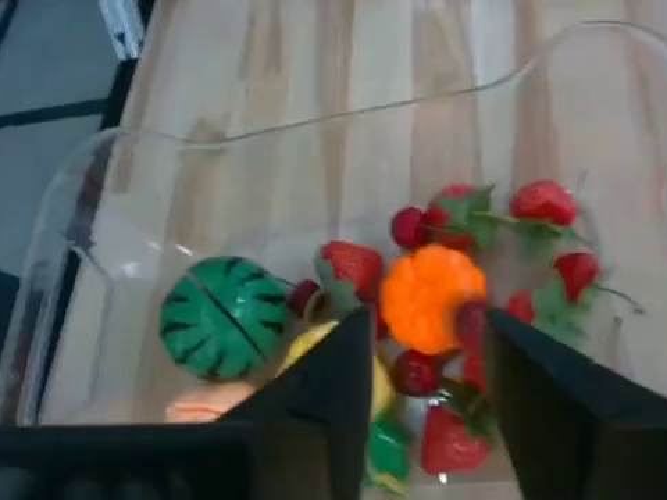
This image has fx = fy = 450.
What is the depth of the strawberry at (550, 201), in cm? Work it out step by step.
Physical size ≈ 3.0 cm
Endpoints: (514, 195), (576, 206)
Size in pixels = √((576 − 514)² + (206 − 195)²) = 63 px
Depth = focal length × physical size / size in pixels = 450 × 3.0 / 63 = 21.4 cm
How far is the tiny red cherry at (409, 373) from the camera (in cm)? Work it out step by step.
Physical size ≈ 2.2 cm
Endpoints: (392, 373), (439, 373)
Size in pixels = 439 − 392 = 47 px
Depth = focal length × physical size / size in pixels = 450 × 2.2 / 47 = 21.1 cm
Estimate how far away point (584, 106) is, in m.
0.27
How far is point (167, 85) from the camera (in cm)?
36.0
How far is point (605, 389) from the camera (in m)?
0.07
